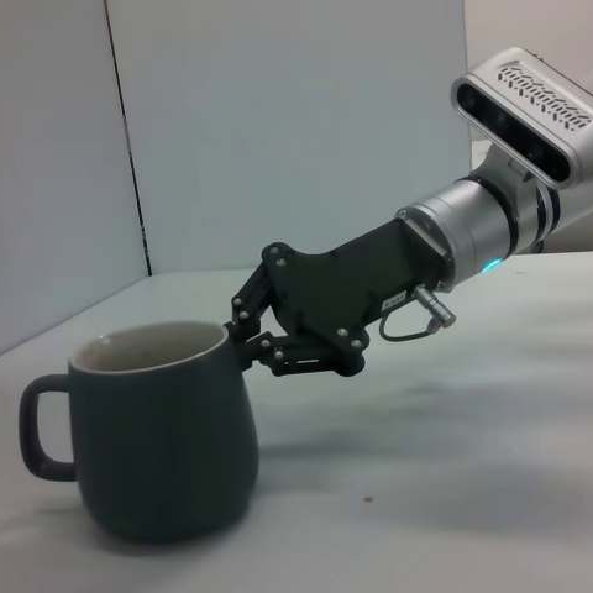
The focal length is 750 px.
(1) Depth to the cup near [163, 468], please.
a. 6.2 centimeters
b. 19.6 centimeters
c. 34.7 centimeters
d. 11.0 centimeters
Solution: c
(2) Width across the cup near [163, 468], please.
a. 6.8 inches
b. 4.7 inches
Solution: b
